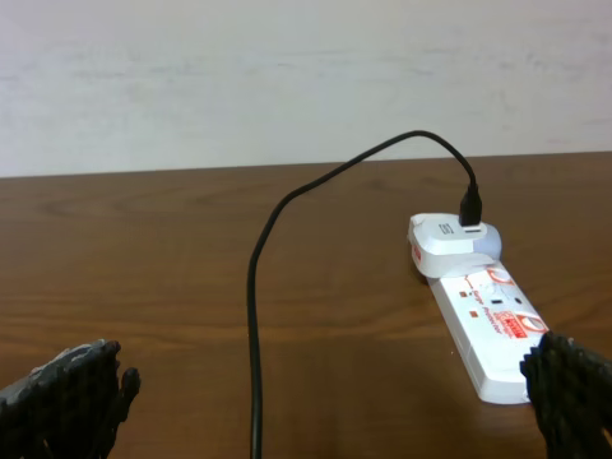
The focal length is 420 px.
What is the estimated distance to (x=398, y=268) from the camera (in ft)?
1.30

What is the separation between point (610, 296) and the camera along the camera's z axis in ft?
1.15

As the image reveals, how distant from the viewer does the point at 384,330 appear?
0.33 metres

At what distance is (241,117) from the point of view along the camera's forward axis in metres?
0.59

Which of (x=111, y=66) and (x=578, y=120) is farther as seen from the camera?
(x=578, y=120)

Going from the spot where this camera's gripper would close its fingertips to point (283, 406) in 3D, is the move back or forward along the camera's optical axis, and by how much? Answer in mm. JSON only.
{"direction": "forward", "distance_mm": 180}

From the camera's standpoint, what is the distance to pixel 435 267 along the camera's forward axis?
33.6 cm

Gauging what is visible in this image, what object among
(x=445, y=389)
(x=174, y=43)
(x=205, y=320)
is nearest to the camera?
(x=445, y=389)

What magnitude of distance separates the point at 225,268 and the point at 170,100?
0.29 metres

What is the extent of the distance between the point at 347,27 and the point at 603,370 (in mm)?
549

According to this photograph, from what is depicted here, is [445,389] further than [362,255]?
No

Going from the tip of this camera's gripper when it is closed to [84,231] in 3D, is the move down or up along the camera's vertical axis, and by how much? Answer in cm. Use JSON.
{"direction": "up", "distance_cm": 3.2}

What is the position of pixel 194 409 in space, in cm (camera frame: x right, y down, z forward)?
(-7.4, 12.0, 27.7)

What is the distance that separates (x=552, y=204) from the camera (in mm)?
490

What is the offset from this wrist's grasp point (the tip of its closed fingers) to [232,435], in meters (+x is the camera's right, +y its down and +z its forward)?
(-0.048, 0.095, 0.165)

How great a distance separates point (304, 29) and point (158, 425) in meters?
0.48

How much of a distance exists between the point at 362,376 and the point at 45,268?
340 millimetres

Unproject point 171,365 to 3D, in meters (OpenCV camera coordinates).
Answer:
(-0.100, 0.101, 0.310)

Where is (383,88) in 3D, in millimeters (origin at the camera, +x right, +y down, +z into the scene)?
(108, -198, 576)

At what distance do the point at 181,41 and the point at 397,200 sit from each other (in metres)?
0.35

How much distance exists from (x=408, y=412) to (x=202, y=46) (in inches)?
19.57

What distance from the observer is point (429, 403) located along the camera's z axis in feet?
0.89

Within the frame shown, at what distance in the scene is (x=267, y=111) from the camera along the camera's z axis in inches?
23.18

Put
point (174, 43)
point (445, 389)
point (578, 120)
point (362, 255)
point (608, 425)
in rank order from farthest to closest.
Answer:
point (578, 120)
point (174, 43)
point (362, 255)
point (445, 389)
point (608, 425)

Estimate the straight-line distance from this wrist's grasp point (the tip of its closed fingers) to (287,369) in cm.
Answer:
21.8

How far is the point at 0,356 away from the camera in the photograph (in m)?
0.33

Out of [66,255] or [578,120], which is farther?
[578,120]
